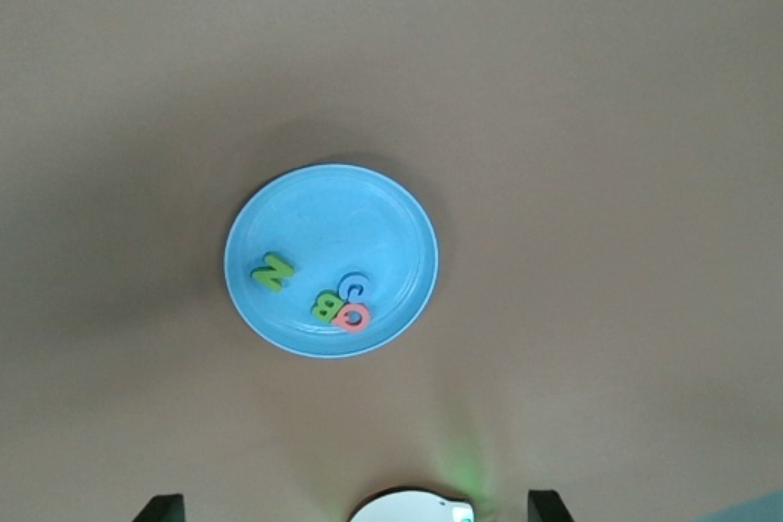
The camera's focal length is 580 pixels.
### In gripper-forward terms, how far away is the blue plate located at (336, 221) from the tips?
39.3 cm.

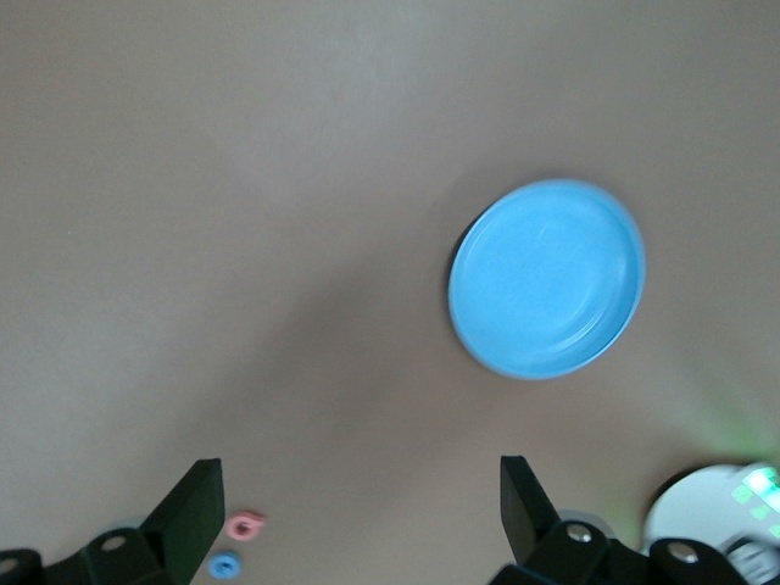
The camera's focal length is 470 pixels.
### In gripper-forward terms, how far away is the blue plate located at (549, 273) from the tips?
32.6 cm.

